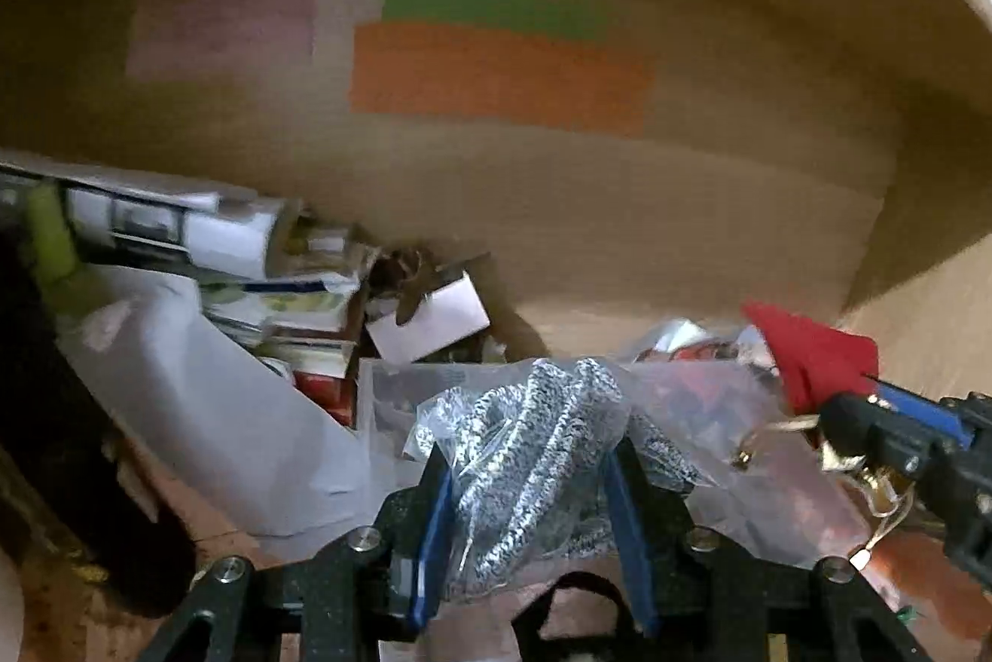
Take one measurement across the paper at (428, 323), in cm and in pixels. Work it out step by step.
Real size ≈ 7.0 cm
Edges: (377, 350), (479, 298)
Size in the image = √((479 − 377)² + (350 − 298)²) = 114 px
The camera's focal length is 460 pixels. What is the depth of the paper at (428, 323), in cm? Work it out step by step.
Depth = focal length × real size ÷ size in the image = 460 × 7.0 ÷ 114 = 28.2 cm
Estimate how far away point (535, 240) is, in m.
0.339
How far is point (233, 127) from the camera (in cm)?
23.5
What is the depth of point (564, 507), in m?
0.106
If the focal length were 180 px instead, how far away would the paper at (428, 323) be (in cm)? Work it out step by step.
Depth = focal length × real size ÷ size in the image = 180 × 7.0 ÷ 114 = 11.1 cm
